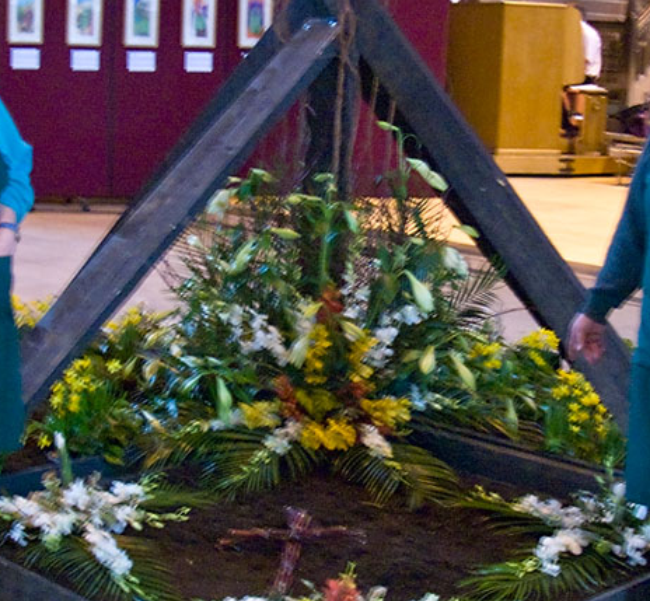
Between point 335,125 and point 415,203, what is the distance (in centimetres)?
40

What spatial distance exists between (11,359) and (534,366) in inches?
89.2

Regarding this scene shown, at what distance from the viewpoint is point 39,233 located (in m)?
9.54

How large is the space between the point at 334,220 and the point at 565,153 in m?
10.1

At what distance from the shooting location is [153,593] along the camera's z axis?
3.37m

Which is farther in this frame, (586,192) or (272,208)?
(586,192)

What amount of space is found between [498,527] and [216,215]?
1472 millimetres

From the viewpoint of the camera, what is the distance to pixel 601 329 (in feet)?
12.0

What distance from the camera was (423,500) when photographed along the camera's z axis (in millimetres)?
4216

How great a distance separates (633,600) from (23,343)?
1.71 metres

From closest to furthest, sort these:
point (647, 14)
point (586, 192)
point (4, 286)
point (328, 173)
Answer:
point (4, 286)
point (328, 173)
point (586, 192)
point (647, 14)

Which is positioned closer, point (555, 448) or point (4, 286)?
point (4, 286)

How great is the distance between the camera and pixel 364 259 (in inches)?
184

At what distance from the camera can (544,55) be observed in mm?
14126

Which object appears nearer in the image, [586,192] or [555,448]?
[555,448]

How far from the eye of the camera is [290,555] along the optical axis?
3596mm

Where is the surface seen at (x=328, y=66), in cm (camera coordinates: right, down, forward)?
(1, -73, 461)

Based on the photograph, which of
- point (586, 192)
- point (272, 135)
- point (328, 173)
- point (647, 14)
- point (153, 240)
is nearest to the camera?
point (153, 240)

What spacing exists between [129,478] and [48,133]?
6.72m

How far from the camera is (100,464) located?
4262 millimetres

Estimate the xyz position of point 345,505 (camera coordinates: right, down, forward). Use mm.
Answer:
(58, 578, 4206)

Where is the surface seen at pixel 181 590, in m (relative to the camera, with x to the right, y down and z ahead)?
(-0.33, 0.68, 3.47)

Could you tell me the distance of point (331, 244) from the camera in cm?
464
